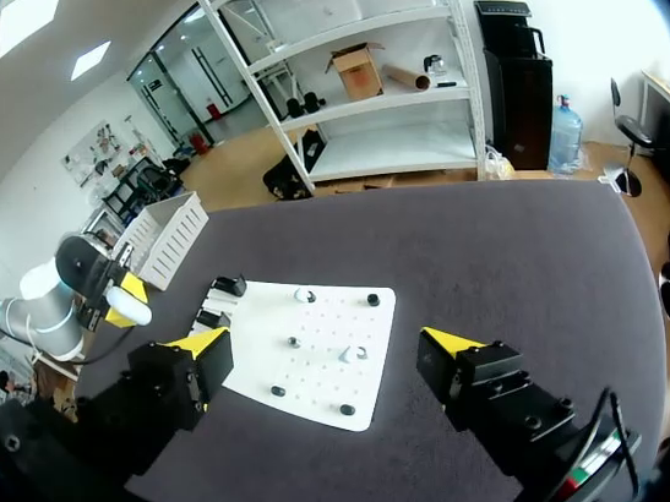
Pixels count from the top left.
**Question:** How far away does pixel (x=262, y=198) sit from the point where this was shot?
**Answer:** 81.6 inches.

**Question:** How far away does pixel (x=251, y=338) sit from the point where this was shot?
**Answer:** 12.2 inches.

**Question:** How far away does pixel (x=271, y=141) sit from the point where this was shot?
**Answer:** 114.8 inches.

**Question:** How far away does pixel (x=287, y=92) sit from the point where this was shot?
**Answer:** 111.8 inches.

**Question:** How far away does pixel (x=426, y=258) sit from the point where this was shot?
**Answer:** 11.8 inches.

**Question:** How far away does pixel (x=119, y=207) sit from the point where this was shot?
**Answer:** 112.8 inches.

